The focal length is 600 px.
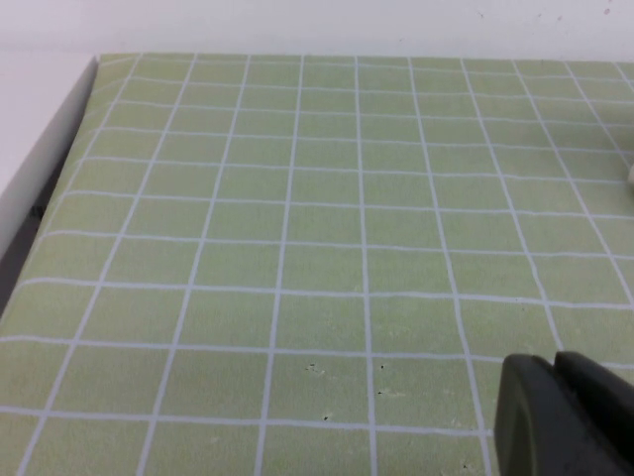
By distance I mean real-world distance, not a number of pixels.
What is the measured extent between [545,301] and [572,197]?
103 millimetres

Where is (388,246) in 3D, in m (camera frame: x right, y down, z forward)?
(0.045, 0.000, 0.353)

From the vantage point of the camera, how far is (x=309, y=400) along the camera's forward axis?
10.79 inches

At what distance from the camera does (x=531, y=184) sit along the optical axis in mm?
403

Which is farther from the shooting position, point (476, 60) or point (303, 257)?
point (476, 60)

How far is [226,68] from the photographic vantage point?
51.2cm

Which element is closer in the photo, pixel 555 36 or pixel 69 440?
pixel 69 440

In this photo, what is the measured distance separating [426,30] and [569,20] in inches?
4.95

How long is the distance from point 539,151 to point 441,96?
0.317 ft

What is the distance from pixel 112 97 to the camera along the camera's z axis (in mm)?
471

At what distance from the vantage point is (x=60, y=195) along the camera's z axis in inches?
14.88

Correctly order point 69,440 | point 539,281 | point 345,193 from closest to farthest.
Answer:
1. point 69,440
2. point 539,281
3. point 345,193

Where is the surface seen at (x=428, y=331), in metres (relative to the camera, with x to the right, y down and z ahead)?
(0.059, 0.044, 0.306)

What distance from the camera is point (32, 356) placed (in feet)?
0.941

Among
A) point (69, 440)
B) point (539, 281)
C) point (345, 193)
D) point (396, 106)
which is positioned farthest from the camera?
point (396, 106)

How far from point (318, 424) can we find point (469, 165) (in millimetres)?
231

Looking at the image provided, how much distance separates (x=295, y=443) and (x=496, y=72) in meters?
0.392

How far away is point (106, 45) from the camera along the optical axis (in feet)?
1.760

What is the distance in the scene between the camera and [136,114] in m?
0.452

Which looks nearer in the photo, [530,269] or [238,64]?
[530,269]

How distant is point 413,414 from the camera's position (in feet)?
0.888

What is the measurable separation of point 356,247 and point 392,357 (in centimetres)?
8.0

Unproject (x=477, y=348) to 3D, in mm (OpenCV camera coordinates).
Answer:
(82, 51, 299)
